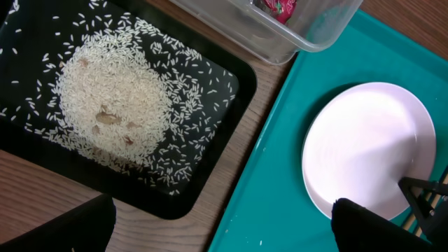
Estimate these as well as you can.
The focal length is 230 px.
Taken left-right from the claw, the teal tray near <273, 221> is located 0.064 m right.
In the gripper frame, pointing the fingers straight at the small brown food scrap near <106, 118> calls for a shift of 0.131 m left and 0.031 m down.
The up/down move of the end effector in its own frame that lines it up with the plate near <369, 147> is 0.085 m down.
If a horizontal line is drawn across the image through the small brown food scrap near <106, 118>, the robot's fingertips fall below it.
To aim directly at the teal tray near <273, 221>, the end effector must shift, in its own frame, down.
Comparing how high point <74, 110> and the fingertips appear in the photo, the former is higher.
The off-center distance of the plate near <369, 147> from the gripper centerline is 0.192 m right.
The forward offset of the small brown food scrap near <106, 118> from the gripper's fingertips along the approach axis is 0.159 m.
